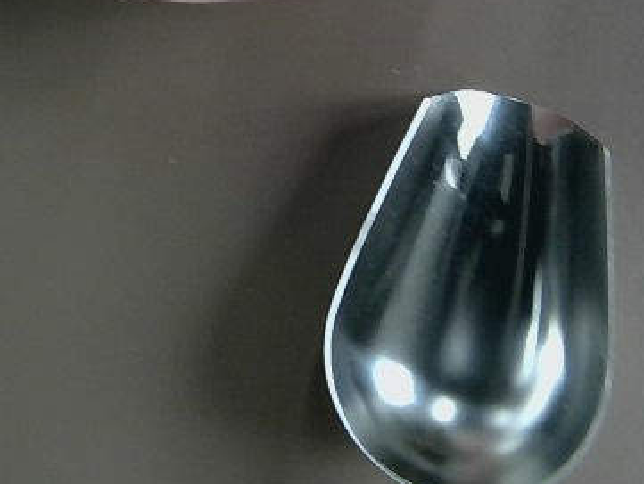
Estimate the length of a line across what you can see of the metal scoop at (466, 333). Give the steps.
Real span ≈ 10.0 cm
Edges: (325, 333), (609, 333)
Span in the image = 609 - 325 = 284 px
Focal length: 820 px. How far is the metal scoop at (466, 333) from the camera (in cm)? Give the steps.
Distance = focal length × real span / span in the image = 820 × 10.0 / 284 = 28.9 cm
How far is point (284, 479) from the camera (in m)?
0.331
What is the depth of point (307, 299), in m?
0.333
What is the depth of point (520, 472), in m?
0.286
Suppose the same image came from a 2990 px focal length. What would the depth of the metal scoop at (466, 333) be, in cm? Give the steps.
Distance = focal length × real span / span in the image = 2990 × 10.0 / 284 = 105.3 cm
